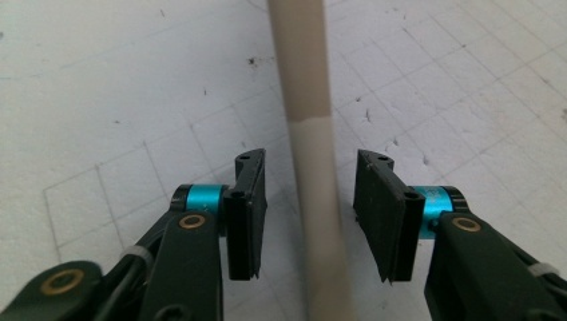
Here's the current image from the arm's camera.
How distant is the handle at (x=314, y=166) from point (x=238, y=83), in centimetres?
5.3 cm
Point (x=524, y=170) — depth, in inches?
4.7 in
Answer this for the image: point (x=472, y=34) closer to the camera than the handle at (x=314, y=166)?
no
